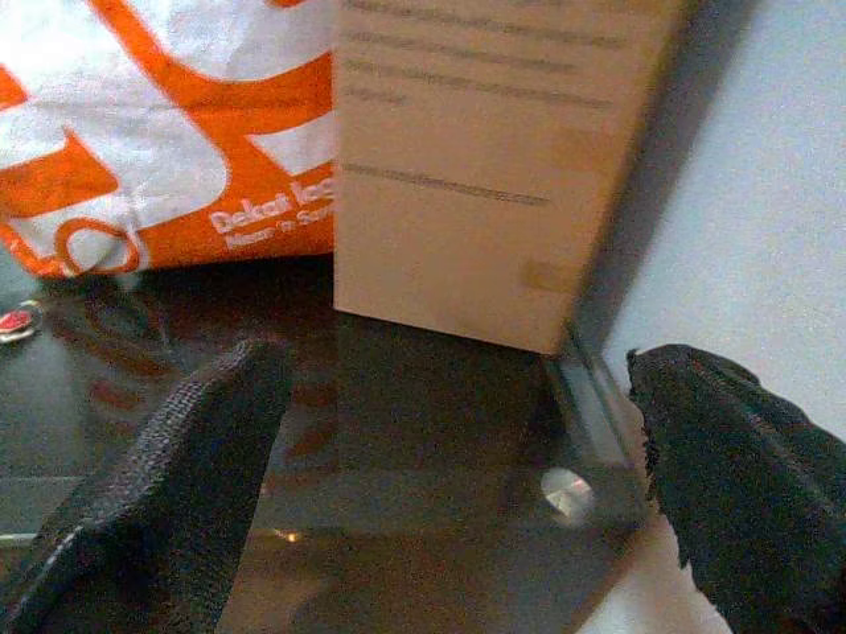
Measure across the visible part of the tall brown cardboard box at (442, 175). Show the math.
True span ≈ 18.0 cm
Opposite edges: (338, 175), (624, 177)
Span in the image = √((624 - 338)² + (177 - 175)²) = 286 px
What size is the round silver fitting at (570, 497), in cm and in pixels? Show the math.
True span ≈ 3.5 cm
Opposite edges: (557, 468), (583, 523)
Span in the image = √((583 - 557)² + (523 - 468)²) = 61 px
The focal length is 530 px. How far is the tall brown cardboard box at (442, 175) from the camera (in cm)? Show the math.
Distance from the camera = focal length × true span / span in the image = 530 × 18.0 / 286 = 33.4 cm
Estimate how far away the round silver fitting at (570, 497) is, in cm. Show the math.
Distance from the camera = focal length × true span / span in the image = 530 × 3.5 / 61 = 30.4 cm
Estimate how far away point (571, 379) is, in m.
0.385
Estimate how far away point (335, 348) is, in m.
0.387
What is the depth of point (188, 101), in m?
0.336
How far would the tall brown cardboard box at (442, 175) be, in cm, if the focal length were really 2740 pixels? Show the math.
Distance from the camera = focal length × true span / span in the image = 2740 × 18.0 / 286 = 172.4 cm
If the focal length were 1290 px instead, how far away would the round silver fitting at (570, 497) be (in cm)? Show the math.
Distance from the camera = focal length × true span / span in the image = 1290 × 3.5 / 61 = 74.0 cm
